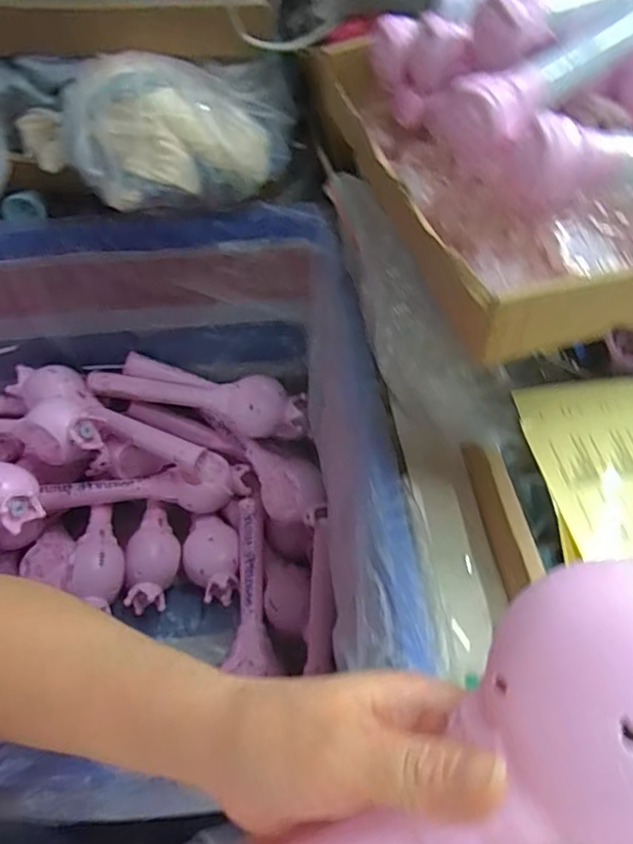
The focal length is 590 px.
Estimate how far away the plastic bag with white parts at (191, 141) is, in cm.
65.7
